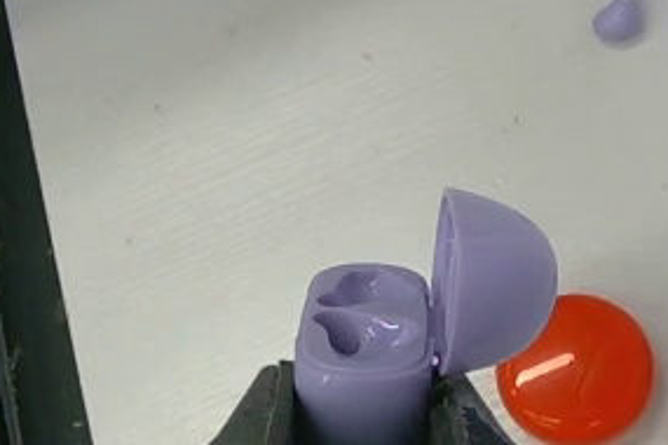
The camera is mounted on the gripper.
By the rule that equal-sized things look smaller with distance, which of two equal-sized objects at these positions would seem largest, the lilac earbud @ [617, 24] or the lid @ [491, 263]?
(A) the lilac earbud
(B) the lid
(B)
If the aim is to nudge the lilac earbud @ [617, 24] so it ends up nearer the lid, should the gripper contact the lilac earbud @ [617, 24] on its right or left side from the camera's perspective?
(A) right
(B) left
(A)
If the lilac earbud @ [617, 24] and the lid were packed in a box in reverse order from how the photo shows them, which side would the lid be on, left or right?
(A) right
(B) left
(A)
